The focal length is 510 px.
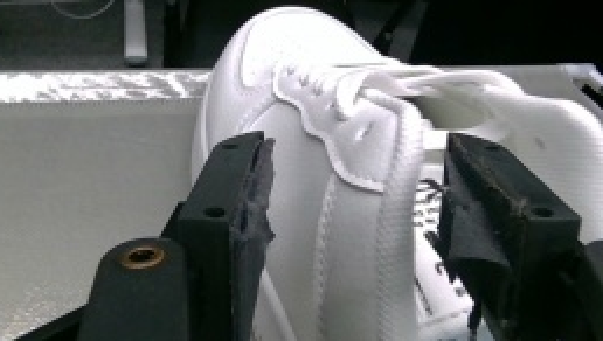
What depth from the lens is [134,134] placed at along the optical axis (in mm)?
245

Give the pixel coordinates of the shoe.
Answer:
(333,209)

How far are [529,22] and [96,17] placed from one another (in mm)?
1372

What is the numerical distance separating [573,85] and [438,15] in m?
1.266

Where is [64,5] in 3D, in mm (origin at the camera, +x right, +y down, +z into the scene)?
(-820, -571, 1746)

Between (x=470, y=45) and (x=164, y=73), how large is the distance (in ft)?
4.424

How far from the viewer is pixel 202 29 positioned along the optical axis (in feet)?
3.412

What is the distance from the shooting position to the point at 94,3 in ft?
5.872

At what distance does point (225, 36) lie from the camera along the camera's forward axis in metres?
1.037

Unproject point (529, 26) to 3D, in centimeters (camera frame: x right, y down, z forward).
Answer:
(57.8, -36.5, 125.5)

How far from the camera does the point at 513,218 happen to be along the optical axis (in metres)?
0.079

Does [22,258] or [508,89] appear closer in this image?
[508,89]

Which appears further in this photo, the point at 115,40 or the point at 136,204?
the point at 115,40

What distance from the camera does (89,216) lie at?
208mm

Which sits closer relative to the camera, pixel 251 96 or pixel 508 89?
pixel 508 89

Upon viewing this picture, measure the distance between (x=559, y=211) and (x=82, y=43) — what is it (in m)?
1.761

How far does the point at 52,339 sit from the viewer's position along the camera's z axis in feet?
0.217

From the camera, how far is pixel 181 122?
25.7cm
